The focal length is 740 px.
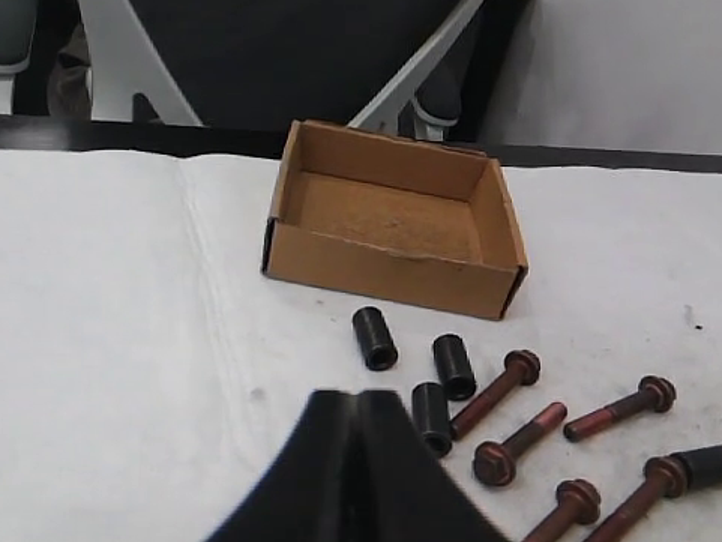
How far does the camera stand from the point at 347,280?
0.44m

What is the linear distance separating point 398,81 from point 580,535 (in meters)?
0.65

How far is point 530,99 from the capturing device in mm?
1548

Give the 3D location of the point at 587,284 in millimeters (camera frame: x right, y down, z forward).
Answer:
(155, 9, 513)

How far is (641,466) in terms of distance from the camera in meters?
0.38

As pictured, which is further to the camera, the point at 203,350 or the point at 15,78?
the point at 15,78

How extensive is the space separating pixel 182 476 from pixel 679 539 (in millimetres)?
220

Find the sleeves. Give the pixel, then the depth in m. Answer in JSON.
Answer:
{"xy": [379, 337], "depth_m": 0.390}

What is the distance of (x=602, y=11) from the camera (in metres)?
1.32

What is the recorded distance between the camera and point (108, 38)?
76.8cm

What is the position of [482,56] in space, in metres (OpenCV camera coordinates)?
(0.272, -0.481, 1.652)

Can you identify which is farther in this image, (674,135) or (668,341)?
(674,135)

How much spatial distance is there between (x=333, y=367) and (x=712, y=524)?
191 millimetres

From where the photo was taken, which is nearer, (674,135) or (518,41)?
(674,135)

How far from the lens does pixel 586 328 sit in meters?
0.47

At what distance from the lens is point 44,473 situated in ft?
0.98

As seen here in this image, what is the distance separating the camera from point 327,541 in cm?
7.5

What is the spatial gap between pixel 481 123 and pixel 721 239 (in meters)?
1.18
